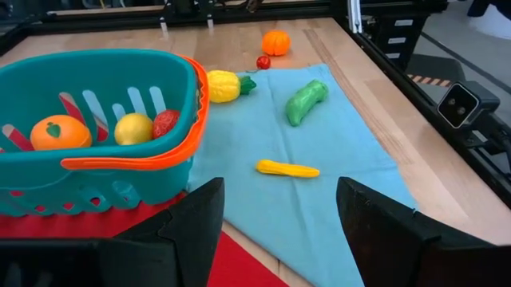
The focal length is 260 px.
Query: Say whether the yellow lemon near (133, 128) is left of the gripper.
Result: Yes.
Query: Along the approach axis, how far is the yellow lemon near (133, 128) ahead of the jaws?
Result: 17.9 centimeters.
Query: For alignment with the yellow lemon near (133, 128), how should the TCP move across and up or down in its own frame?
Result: Left by 14.9 centimeters / down by 2.4 centimeters.
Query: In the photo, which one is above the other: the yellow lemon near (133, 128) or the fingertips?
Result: The yellow lemon near (133, 128).
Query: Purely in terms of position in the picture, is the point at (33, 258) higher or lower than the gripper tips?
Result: Lower.
